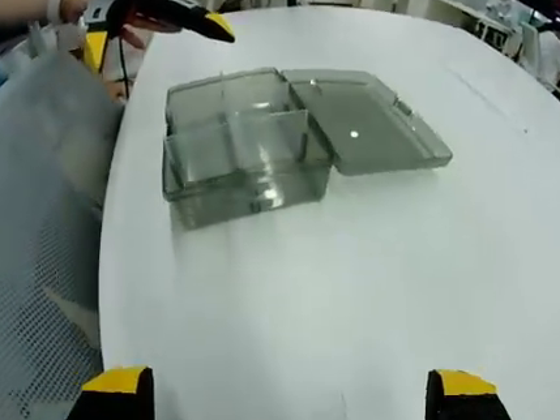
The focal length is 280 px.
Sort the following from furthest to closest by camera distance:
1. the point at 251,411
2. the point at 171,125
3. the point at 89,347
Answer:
the point at 171,125 → the point at 89,347 → the point at 251,411

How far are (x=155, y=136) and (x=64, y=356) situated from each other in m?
0.235

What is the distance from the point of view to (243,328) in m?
0.156

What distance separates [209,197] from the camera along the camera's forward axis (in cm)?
17.3

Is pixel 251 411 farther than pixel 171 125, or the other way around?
pixel 171 125

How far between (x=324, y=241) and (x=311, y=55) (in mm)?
352

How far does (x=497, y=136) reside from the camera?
0.290m

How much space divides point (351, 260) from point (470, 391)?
0.127m

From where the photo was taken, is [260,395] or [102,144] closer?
[260,395]

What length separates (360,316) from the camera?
0.520 feet

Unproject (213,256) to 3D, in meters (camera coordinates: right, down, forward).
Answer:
(-0.047, 0.032, 0.187)

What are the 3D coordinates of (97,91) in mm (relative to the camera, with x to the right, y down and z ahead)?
(-248, -171, 293)

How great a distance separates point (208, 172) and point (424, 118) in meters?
0.261

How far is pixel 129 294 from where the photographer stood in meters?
0.170

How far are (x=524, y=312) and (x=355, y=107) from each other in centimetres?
24.5

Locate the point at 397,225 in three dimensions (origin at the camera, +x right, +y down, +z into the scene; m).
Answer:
(0.091, 0.010, 0.200)

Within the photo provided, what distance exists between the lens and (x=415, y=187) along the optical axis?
22.5cm

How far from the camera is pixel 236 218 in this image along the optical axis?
0.668 ft

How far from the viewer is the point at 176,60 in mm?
423

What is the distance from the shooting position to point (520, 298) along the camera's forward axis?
6.13 inches

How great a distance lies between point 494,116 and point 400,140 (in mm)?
267

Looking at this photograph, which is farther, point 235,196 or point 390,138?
point 390,138

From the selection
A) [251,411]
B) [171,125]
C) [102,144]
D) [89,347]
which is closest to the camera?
[251,411]
